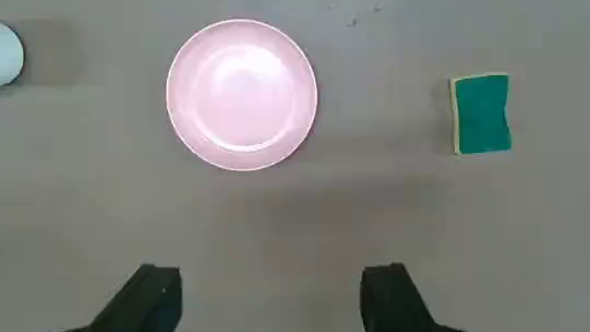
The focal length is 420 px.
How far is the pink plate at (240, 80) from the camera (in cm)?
55.5
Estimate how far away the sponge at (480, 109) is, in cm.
55.3
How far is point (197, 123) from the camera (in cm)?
57.6
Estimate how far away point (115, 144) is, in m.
0.593
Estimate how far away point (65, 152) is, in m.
0.597
